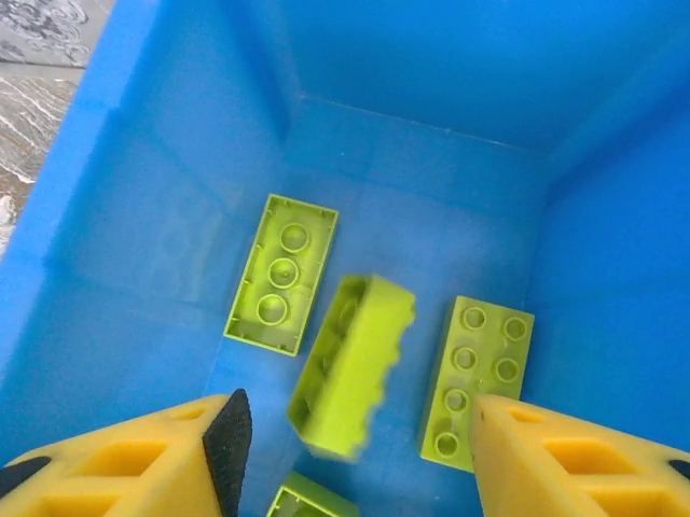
Estimate the distance that separates the surface at (395, 26) and the surface at (527, 283). (Unit: m) Return JSON.
Answer:
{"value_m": 0.119}
Give the 3D distance separating the surface at (516, 396) and the surface at (113, 449). (Unit: m) Return JSON.
Answer:
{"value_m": 0.139}
Given the surface at (665, 193) and the surface at (424, 301), return the one closer to the camera. Return JSON.
Answer:
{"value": "surface at (665, 193)"}
Would you say the surface at (527, 283) sits under 0.5 metres away from the camera? Return JSON.
Answer:
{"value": true}
Tell me the distance from the viewpoint to the surface at (516, 396). (Unit: m) Return JSON.
Answer:
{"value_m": 0.160}
